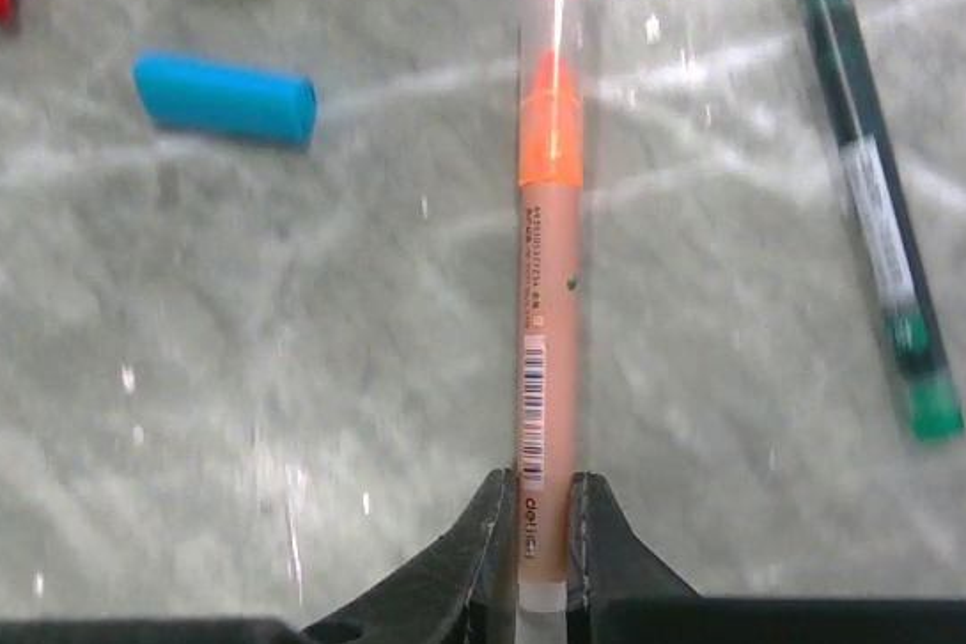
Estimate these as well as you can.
Which side of the fingers is the green marker seen at (848, 84) on, and how far over? 56 mm right.
Estimate the distance from the fingertips to the orange marker seen at (550, 158). Approx. 63 mm.
How much distance separates the camera from the green marker seen at (848, 84)? Approx. 147 mm.
